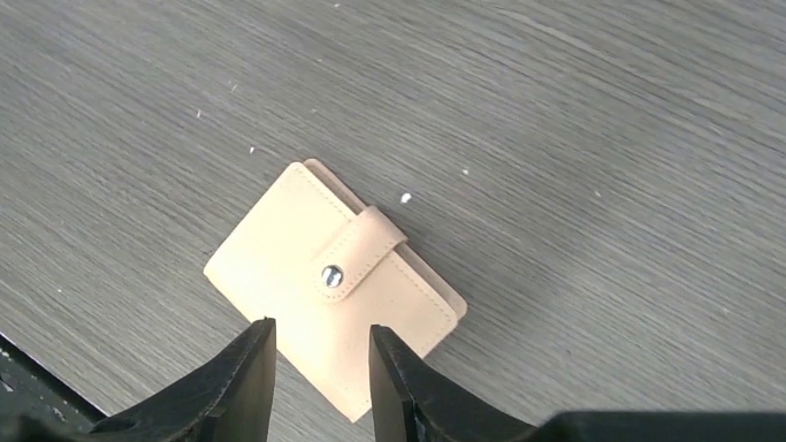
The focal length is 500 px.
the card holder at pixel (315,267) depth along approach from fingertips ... 6.6 cm
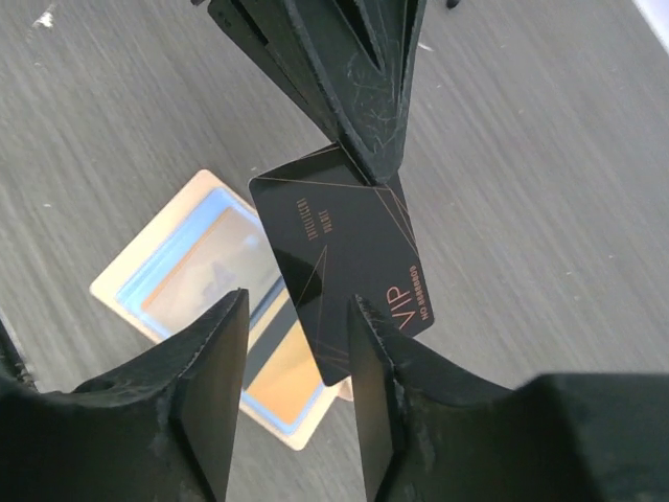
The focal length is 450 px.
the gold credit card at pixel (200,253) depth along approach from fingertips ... 9.4 cm
